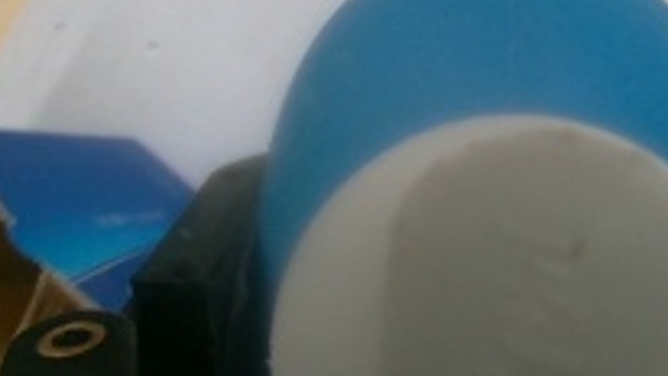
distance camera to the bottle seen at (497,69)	0.070 meters
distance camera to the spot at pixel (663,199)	0.060 meters
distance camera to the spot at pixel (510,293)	0.061 meters
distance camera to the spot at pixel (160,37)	0.444 meters
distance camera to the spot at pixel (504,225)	0.061 meters
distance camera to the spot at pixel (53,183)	0.339 meters
